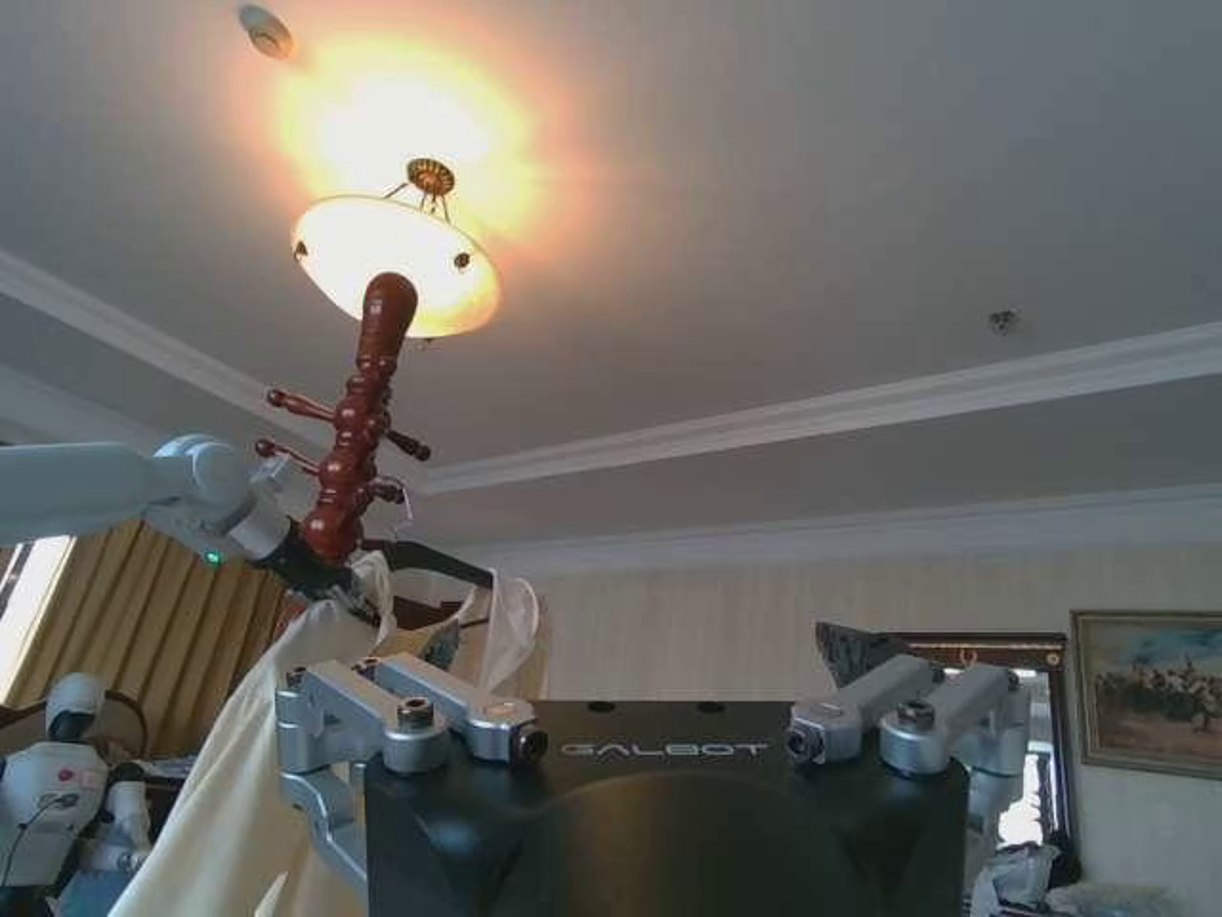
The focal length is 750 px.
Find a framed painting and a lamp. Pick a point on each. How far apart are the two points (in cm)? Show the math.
Framed painting: pixel (1148, 663), depth ~ 291.8 cm
Lamp: pixel (350, 239), depth ~ 191.2 cm
Gap across the image ~ 311.4 cm
Depth gap = 291.8 - 191.2 = 100.6 cm
Distance = sqrt(gap across the image**2 + depth gap**2) = sqrt(311.4**2 + 100.6**2) = 327.2 cm
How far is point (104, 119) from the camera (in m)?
2.201
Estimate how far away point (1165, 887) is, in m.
2.646
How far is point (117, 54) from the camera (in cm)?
197.4
